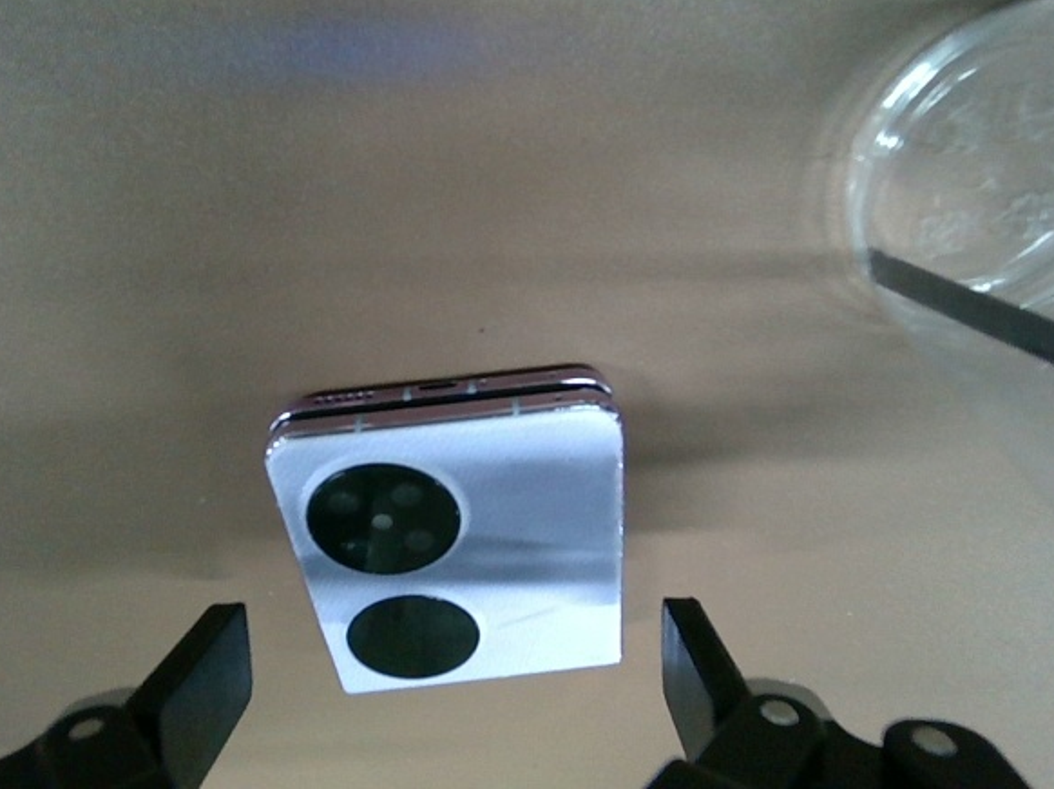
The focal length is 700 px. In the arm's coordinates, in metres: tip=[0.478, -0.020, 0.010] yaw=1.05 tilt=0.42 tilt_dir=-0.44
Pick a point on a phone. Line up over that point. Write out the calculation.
Phone: pixel (448, 543)
Where the gripper would land: (456, 608)
Error right in the image ≈ -0.001 m
Error up in the image ≈ 0.021 m
Image right, in the arm's axes = (cos(yaw), sin(yaw)) = (cos(1.05), sin(1.05)) = (0.498, 0.867)
Image up, in the arm's axes = (-sin(yaw), cos(yaw)) = (-0.867, 0.498)
Move = error right * image right + error up * image up = -0.001 * (0.498, 0.867) + 0.021 * (-0.867, 0.498) = (-0.019, 0.010) m
New position = tip + move = (0.478, -0.020) + (-0.019, 0.010) = (0.459, -0.010) m
Length of the move = sqrt((-0.019)^2 + 0.010^2) = 0.021 m
Lined up before moving (within 0.02 m)? 0.021 >= 0.02, so no
